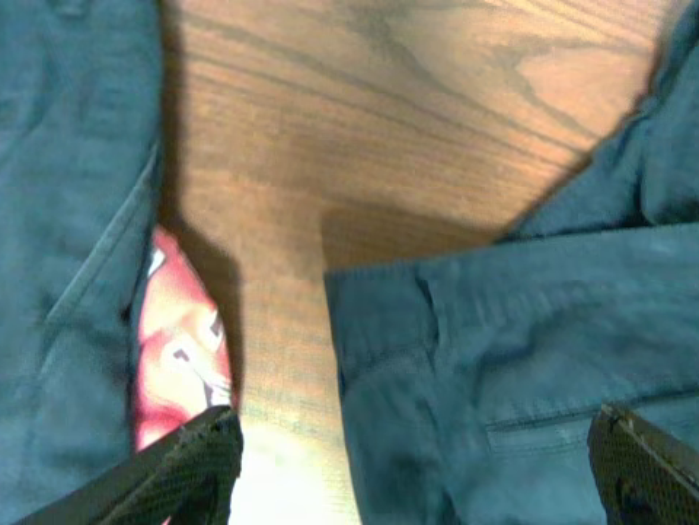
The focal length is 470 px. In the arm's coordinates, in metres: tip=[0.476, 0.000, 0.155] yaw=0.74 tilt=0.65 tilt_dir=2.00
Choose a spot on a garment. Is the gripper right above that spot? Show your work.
Garment: at (672, 298)
Spot straight below the gripper: (347, 372)
Offset right in the image: about 0.197 m
Offset up in the image: about 0.044 m
Image right, in the arm's axes = (cos(yaw), sin(yaw)) = (cos(0.74), sin(0.74)) = (0.738, 0.674)
Image up, in the arm's axes = (-sin(yaw), cos(yaw)) = (-0.674, 0.738)
Move = offset right * image right + offset up * image up = 0.197 * (0.738, 0.674) + 0.044 * (-0.674, 0.738) = (0.116, 0.165) m
Target = tip + move = (0.476, 0.000) + (0.116, 0.165) = (0.592, 0.165) m
Length of the move = sqrt(0.116^2 + 0.165^2) = 0.202 m
Lined up (within 0.02 m)? 0.202 >= 0.02, so no
